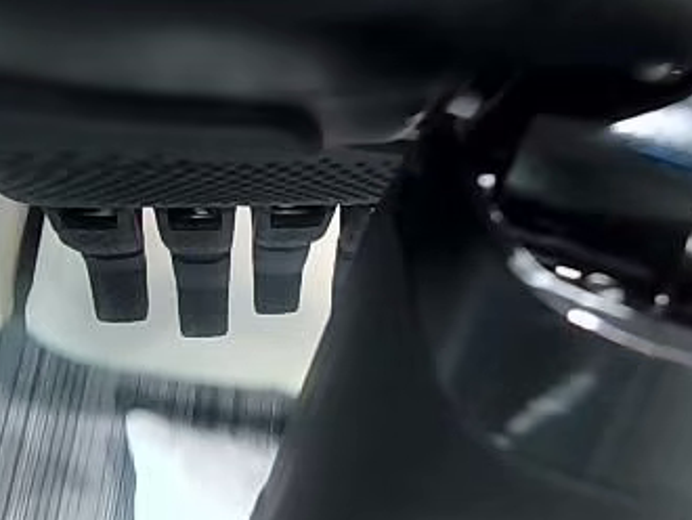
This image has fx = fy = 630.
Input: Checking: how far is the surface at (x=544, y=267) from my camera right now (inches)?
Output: 3 inches.
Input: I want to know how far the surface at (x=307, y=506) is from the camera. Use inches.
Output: 3 inches.
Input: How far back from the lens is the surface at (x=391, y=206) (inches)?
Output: 3 inches.
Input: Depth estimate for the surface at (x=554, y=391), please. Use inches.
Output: 3 inches.
